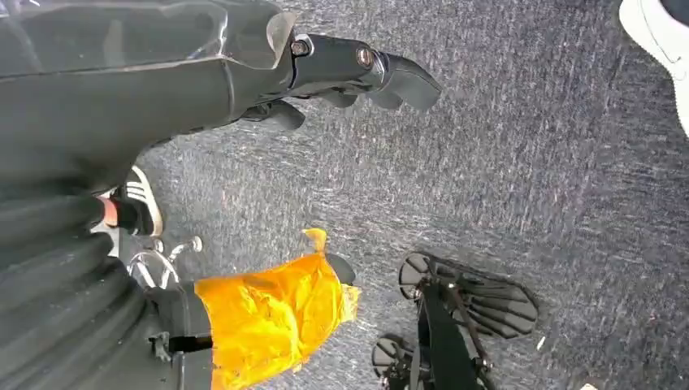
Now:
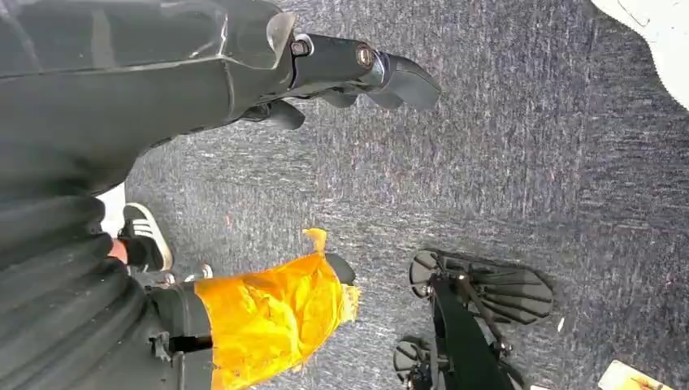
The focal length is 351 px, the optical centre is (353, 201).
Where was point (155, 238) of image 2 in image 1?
[148, 203]
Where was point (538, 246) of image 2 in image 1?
[530, 265]
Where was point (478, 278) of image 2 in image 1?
[466, 287]
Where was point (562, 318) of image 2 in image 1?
[543, 337]
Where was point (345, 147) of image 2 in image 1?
[351, 139]
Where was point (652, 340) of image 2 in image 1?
[626, 370]
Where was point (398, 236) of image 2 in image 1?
[393, 235]
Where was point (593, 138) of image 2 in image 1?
[602, 166]
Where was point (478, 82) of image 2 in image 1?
[495, 93]
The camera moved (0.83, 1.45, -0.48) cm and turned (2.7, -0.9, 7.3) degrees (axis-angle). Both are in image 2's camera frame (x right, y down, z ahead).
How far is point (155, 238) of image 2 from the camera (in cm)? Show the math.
Same point in image 1: (148, 203)
Lens distortion: small
Without the rotation = (148, 203) rotated by (-2.7, 0.9, -7.3) degrees = (158, 245)
Parallax in y = 245 - 238 = 7 px, too small to triangulate
Estimated depth ≈ 83.1 cm
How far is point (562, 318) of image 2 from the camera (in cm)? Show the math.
Same point in image 1: (543, 337)
Lens distortion: small
Without the rotation = (543, 337) rotated by (-2.7, 0.9, -7.3) degrees = (571, 331)
Parallax in y = 331 - 318 = 13 px
Pixels from centre = 331 - 201 = 130 px
Depth = (focal length × move down - pixels from centre × move ahead) / parallax = (351 × 1.45 - 130 × (-0.48)) / 13 = (508.95 - (-62.4)) / 13 = 571.35 / 13 = 44.0 cm
